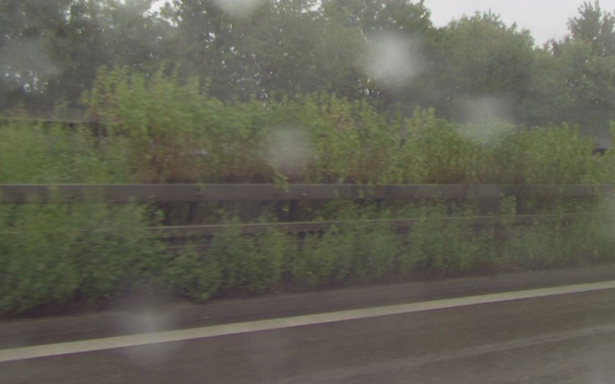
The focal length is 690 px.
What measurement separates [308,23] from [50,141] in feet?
92.0

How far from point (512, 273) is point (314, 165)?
3.00 meters

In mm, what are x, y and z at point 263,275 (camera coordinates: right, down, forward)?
(-472, 851, 7345)

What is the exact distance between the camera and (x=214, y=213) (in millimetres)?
7474

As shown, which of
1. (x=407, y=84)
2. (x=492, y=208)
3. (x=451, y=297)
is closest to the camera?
(x=451, y=297)

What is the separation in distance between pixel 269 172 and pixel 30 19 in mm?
20214

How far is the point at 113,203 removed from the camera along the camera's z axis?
663 cm

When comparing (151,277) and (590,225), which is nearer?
(151,277)

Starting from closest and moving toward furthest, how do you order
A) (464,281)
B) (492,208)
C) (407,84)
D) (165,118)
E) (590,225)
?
(165,118) < (464,281) < (492,208) < (590,225) < (407,84)

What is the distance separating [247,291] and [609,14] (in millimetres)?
50119

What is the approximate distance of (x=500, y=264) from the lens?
30.7 feet

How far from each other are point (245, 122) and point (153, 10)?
25.4 meters

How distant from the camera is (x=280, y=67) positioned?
1323 inches

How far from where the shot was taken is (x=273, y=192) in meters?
7.90

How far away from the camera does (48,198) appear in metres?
6.37

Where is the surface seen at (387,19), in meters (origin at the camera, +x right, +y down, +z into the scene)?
(4.77, -9.96, 41.35)

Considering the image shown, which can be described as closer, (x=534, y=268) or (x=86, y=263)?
(x=86, y=263)

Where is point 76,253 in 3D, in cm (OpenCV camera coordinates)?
(-214, 55, 631)

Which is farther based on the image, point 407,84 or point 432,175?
point 407,84

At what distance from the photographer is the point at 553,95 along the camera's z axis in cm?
4365

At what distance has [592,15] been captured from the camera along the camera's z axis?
167ft

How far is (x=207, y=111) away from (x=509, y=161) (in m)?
4.98

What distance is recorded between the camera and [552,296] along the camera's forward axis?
10002 mm
